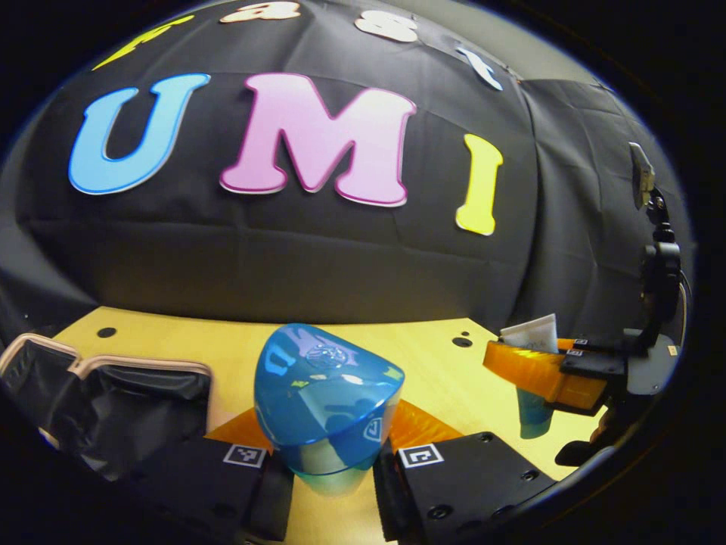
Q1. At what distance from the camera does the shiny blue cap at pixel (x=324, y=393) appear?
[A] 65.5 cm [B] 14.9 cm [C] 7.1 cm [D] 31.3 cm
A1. [C]

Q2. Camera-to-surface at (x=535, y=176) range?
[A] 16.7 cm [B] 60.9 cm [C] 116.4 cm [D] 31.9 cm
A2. [B]

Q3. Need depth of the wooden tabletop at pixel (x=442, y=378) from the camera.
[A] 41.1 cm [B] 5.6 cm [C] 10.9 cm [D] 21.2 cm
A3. [A]

